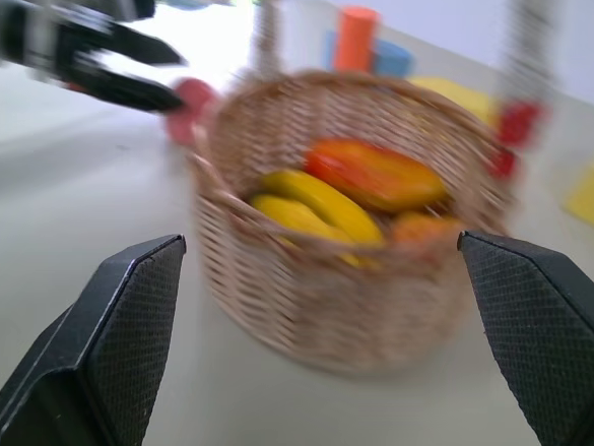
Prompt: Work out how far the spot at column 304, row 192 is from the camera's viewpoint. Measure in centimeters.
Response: 29.6

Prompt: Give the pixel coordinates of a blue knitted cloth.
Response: no blue knitted cloth in view

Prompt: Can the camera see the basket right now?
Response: yep

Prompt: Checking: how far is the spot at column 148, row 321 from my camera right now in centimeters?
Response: 7.6

